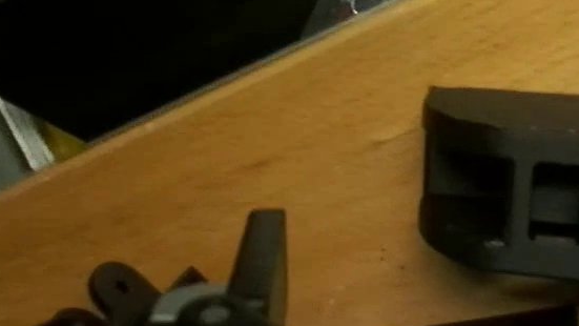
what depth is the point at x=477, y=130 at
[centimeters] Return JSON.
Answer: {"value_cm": 22.0}
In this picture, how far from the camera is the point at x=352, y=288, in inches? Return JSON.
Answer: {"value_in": 11.5}
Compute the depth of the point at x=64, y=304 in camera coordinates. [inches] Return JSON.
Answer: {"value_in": 13.2}
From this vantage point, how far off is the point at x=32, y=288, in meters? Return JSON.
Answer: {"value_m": 0.337}
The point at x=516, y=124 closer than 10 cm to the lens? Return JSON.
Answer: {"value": false}
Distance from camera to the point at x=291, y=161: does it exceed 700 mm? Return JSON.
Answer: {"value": false}
